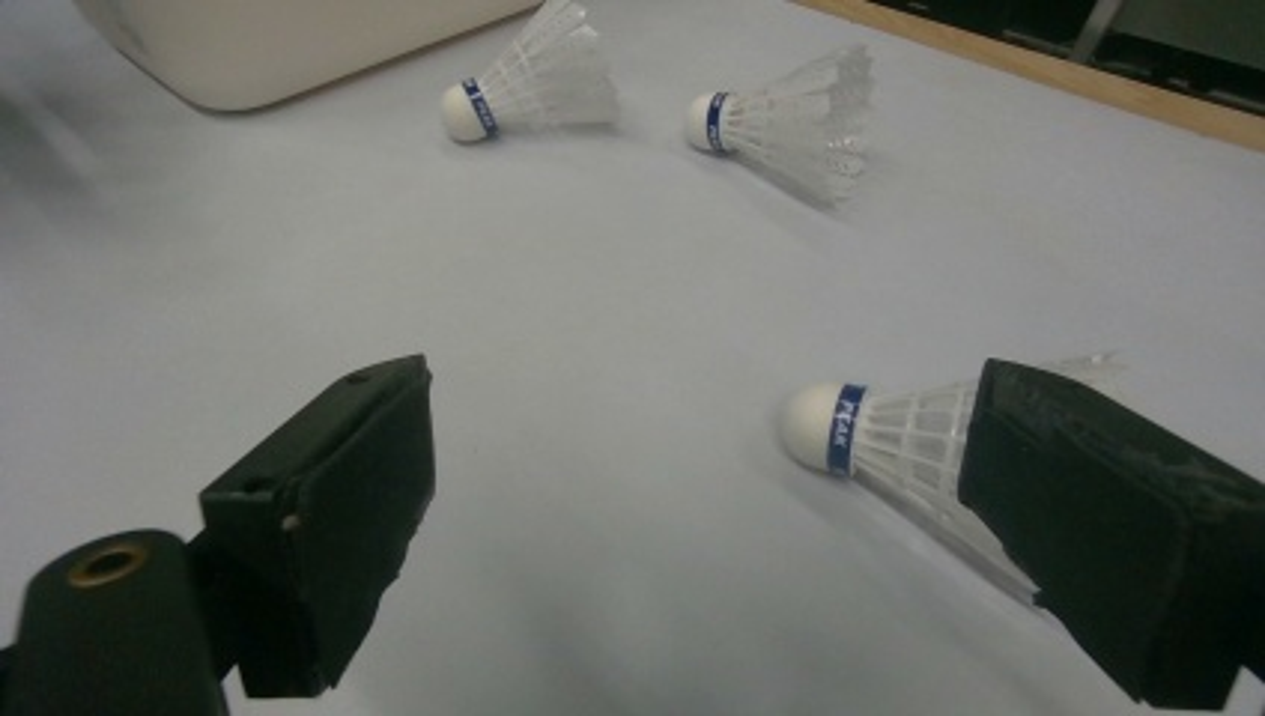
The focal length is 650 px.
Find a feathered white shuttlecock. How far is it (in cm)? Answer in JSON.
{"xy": [789, 126], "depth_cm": 26.4}
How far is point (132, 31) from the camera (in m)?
0.295
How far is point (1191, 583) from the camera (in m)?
0.060
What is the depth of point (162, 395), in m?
0.207
